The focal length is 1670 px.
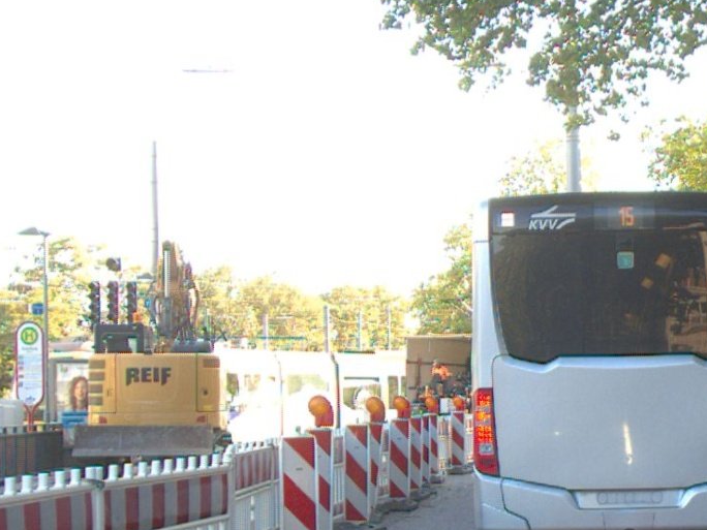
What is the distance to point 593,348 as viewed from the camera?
42.4 feet

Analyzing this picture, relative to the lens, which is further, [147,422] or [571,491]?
[147,422]

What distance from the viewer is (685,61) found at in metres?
25.8

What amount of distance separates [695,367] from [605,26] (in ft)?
60.0

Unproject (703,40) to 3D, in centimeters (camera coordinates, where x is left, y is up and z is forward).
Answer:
(-604, 372, 2871)

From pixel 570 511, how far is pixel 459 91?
19.2m

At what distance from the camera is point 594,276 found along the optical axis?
1300cm

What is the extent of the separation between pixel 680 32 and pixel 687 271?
18.2 metres

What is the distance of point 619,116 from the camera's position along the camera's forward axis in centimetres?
3161

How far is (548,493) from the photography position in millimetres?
12883

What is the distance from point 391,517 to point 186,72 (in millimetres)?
20097

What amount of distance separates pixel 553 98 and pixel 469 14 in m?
4.98

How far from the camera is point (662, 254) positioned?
12.9 m

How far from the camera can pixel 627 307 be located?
1293 cm

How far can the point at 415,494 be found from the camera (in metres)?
22.5

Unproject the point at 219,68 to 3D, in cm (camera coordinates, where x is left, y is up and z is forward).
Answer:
(307, 436, 4026)

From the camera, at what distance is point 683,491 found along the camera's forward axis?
42.1 feet

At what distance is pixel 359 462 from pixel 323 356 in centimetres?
4460

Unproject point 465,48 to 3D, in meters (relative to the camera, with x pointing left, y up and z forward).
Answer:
(-1.78, 3.27, 26.65)
